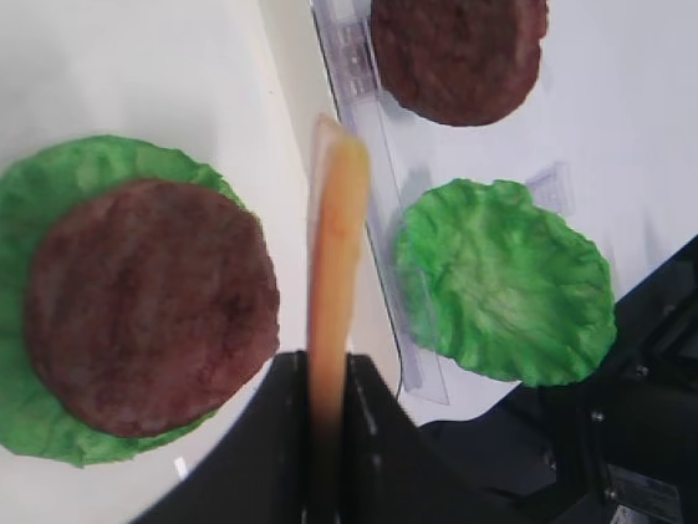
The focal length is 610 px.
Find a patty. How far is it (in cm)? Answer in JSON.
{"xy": [152, 301], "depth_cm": 21.0}
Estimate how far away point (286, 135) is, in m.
0.284
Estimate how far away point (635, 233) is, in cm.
48.6
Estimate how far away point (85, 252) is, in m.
0.194
